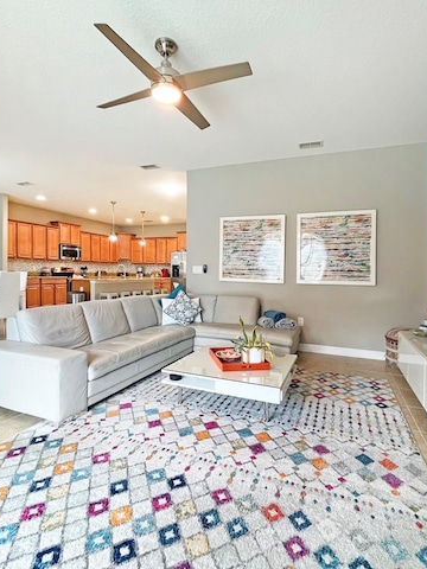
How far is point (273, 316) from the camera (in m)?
4.301
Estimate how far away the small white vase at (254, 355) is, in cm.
256.4
